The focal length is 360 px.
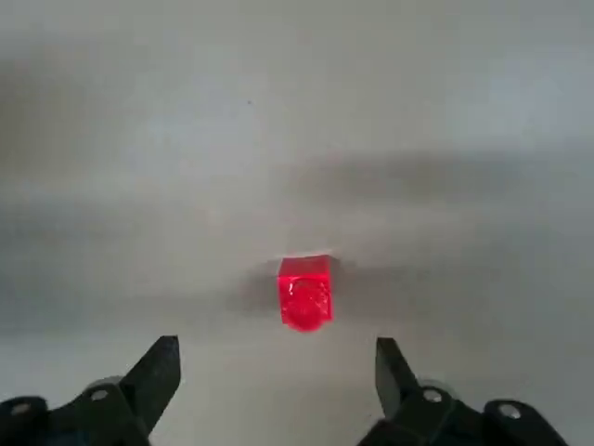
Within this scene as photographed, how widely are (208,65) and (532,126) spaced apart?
0.207m

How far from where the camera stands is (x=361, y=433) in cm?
27.2

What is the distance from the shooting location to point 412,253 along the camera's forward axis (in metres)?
0.243

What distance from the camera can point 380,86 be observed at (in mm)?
223

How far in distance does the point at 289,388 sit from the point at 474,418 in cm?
19.2

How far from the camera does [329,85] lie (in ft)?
0.737

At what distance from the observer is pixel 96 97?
0.763ft

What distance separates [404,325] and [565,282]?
11.2cm

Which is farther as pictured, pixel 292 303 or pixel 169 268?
pixel 169 268

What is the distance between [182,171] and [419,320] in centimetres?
19.2

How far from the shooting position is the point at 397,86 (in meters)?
0.223

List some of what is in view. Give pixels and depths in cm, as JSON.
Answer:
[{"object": "red block", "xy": [304, 293], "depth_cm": 21.2}]

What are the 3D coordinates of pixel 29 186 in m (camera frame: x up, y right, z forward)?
(0.029, -0.186, 0.246)

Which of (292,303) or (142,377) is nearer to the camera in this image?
(142,377)

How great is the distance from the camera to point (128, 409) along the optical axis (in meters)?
0.090

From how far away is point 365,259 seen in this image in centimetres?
24.5

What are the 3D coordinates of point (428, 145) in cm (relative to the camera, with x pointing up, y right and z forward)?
(5.3, 8.3, 22.9)
